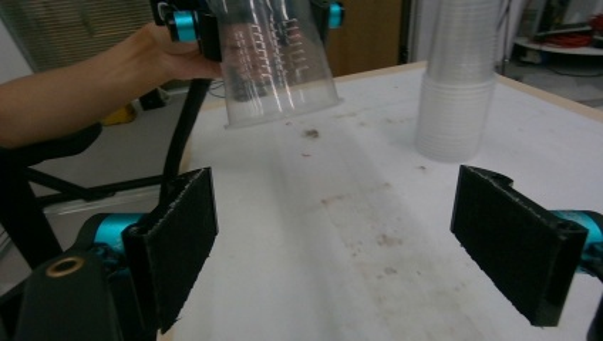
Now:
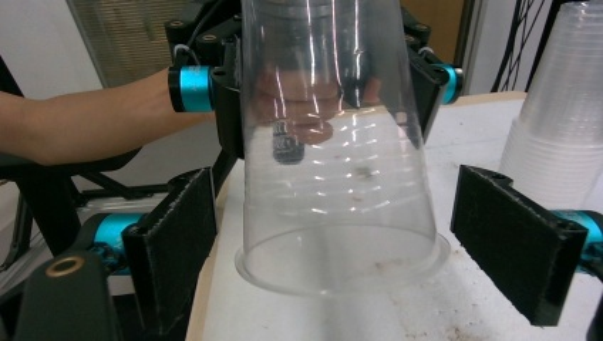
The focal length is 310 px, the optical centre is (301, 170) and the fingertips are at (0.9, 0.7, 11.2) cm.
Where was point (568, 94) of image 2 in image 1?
[457, 44]
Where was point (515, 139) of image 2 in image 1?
[426, 89]
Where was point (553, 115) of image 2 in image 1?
[449, 63]
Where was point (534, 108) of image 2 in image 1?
[435, 61]
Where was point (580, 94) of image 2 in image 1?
[465, 43]
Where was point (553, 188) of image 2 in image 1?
[457, 126]
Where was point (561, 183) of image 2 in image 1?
[462, 120]
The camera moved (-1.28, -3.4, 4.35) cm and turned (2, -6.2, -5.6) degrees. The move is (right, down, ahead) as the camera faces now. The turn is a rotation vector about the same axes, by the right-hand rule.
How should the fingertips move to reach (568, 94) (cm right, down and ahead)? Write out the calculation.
In image 1: (457, 44)
Lens distortion: small
Without the rotation = (457, 44) rotated by (-2, 6.2, 5.6) degrees = (511, 67)
Shift in x = 511 - 568 = -57 px
Pixels from centre = 511 - 301 = 210 px
Depth = (focal length * move right - pixels from centre * move ahead) / shift = (310 * (-1.28) - 210 * 4.35) / (-57) = (-396.8 - 913.5) / (-57) = -1310.3 / (-57) = 23.0 cm
Right of the camera: about 20.0 cm
Down from the camera: about -5.7 cm
Offset = (right, down, depth) - fingertips = (20.0, -5.7, 23.0) - (0.9, 0.7, 11.2) = (19.1, -6.4, 11.8) cm
Between the fingers? no
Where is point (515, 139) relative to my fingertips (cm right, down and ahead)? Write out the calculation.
In image 1: (426, 89)
Lens distortion: small
Without the rotation = (426, 89) rotated by (-2, 6.2, 5.6) degrees = (473, 111)
Shift in x = 473 - 515 = -42 px
Pixels from centre = 473 - 301 = 172 px
Depth = (focal length * move right - pixels from centre * move ahead) / shift = (310 * (-1.28) - 172 * 4.35) / (-42) = (-396.8 - 748.2) / (-42) = -1145 / (-42) = 27.3 cm
Right of the camera: about 19.0 cm
Down from the camera: about -2.7 cm
Offset = (right, down, depth) - fingertips = (19.0, -2.7, 27.3) - (0.9, 0.7, 11.2) = (18.1, -3.4, 16.1) cm
Between the fingers? no
